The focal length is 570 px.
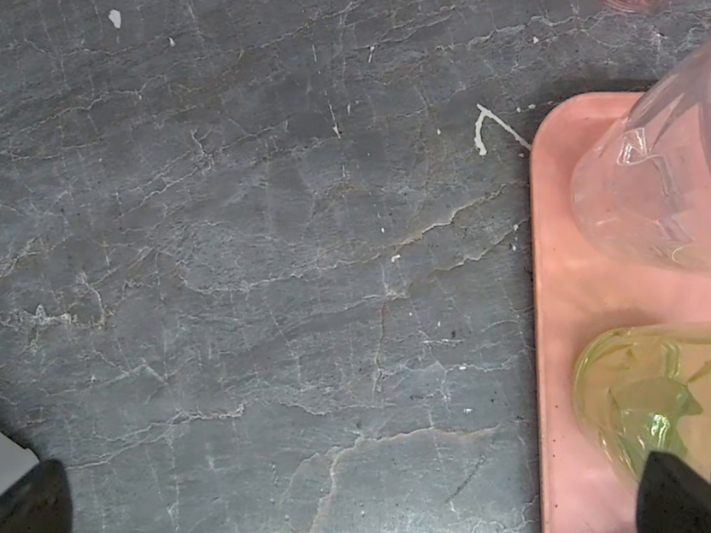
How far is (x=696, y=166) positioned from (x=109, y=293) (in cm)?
26.1

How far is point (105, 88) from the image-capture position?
296 millimetres

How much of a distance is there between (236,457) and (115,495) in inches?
2.33

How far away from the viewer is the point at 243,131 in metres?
0.295

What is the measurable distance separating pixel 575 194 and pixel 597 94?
0.049m

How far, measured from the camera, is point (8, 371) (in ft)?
0.969

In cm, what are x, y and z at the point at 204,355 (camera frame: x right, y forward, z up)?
(-7.4, 29.4, -3.9)

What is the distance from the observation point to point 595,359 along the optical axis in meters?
0.262

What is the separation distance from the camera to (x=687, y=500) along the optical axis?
0.090 metres

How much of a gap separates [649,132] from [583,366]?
122mm

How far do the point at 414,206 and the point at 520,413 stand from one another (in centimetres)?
10.7

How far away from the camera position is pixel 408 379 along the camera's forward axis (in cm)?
29.2

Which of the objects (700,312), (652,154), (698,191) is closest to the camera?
(698,191)

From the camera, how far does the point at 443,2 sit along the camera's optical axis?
294 mm

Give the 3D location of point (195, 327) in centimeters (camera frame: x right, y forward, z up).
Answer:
(-8.0, 29.4, -2.6)

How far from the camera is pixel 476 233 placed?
292 millimetres

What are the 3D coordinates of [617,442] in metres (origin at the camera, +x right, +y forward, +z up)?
(0.103, 0.239, -0.062)

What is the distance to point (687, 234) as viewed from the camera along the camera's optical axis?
0.182 m

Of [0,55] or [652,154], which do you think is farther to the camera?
[0,55]

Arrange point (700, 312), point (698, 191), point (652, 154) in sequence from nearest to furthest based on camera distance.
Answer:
point (698, 191) < point (652, 154) < point (700, 312)

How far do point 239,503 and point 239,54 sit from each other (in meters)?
0.209

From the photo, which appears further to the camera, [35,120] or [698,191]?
[35,120]

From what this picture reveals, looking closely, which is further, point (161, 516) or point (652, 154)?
point (161, 516)
